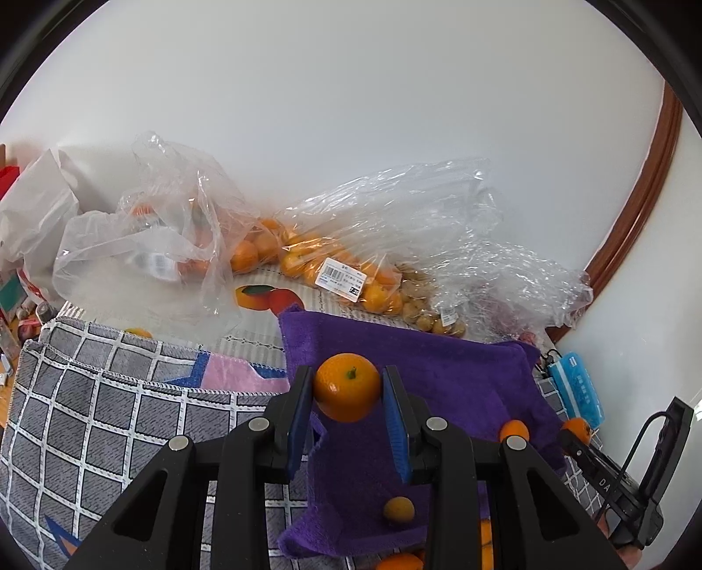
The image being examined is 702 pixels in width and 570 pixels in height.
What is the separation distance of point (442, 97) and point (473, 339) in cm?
34.2

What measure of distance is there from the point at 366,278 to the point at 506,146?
12.10 inches

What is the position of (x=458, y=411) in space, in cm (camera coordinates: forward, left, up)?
(27.0, -12.7, -12.1)

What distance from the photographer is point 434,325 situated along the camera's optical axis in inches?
13.72

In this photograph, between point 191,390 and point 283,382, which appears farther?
point 283,382

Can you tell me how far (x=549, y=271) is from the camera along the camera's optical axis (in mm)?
267

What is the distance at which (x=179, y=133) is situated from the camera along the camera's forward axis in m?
0.259

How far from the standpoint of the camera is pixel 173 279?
0.755 ft

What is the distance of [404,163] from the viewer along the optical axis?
32.9 cm

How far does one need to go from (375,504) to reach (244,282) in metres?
0.264

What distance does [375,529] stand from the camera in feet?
0.501

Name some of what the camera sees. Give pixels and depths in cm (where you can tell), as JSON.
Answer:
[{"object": "purple towel", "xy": [438, 372], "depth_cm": 30.2}, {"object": "small yellowish fruit", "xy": [398, 508], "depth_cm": 15.6}, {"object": "small orange fruit", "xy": [514, 430]}]

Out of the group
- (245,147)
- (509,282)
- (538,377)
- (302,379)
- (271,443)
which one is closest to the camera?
(271,443)

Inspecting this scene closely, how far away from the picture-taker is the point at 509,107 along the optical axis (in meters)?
0.262

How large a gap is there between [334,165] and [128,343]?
318mm

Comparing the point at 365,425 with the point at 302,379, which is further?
the point at 365,425

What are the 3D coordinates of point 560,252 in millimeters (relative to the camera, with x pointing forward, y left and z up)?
(453, -477, 117)

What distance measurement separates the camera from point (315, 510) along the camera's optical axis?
0.411 feet
